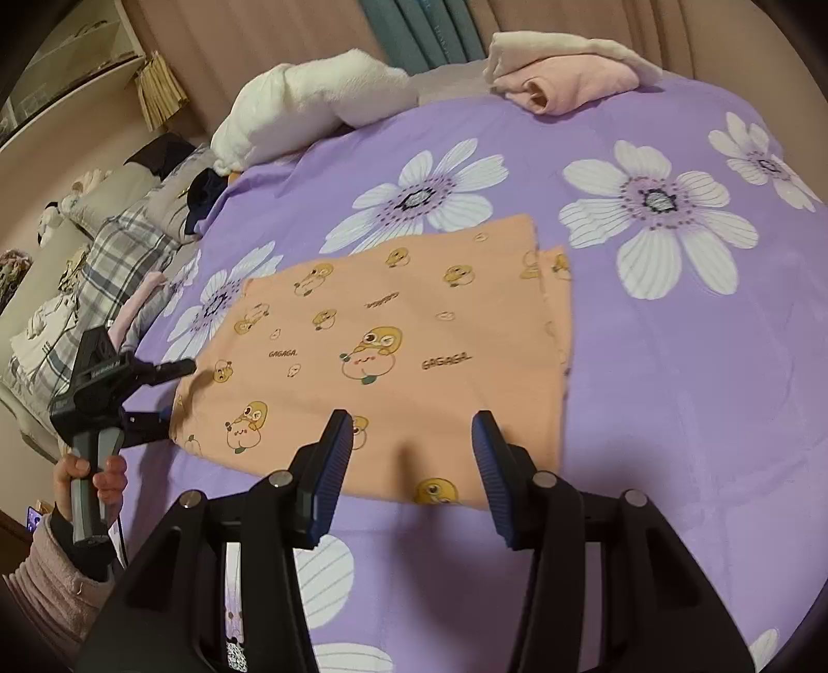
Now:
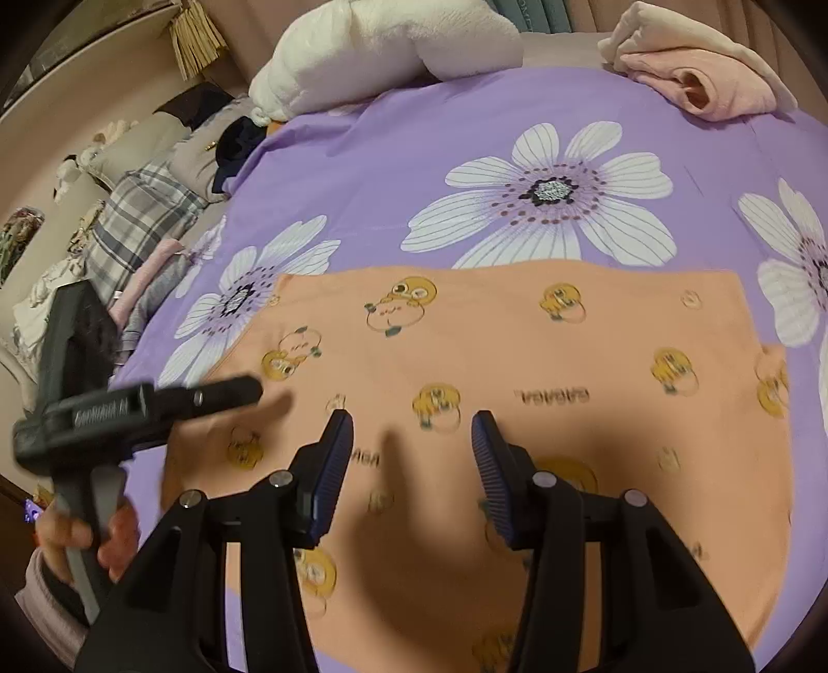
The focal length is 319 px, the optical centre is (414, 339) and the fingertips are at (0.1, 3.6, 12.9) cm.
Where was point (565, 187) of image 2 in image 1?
[426, 194]
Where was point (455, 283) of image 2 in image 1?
[344, 263]
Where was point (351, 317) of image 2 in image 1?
[286, 294]
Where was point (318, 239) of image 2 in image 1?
[269, 257]
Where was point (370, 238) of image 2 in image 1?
[301, 250]
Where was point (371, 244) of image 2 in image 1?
[302, 254]
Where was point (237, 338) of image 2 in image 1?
[217, 327]
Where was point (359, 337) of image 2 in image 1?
[289, 302]
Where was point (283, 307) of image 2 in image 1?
[247, 298]
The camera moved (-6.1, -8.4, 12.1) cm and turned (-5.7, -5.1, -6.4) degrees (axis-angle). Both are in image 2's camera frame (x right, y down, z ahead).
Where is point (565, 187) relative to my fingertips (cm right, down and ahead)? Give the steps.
Same point in image 1: (426, 194)
Lens distortion: too large to triangulate
Depth by eye ≈ 23.3 cm
Right of the camera ≈ 13.3 cm
Down from the camera ≈ -13.3 cm
From the fingertips = (right, down, depth) - fingertips = (13.3, -13.3, 23.3) - (0.1, 3.6, 12.9) = (13.2, -16.9, 10.4) cm
Would the fingertips close on that exact spot? no
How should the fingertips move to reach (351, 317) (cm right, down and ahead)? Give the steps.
Same point in image 1: (286, 294)
Lens distortion: too large to triangulate
Depth by eye ≈ 21.2 cm
Right of the camera = (x - centre x) · depth / focal length = (351 - 414) · 21.2 / 319 = -4.2 cm
Down from the camera = (y - centre y) · depth / focal length = (317 - 339) · 21.2 / 319 = -1.5 cm
From the fingertips = (right, down, depth) - fingertips = (-4.2, -1.5, 21.2) - (0.1, 3.6, 12.9) = (-4.3, -5.1, 8.3) cm
Would the fingertips close on that exact spot? no
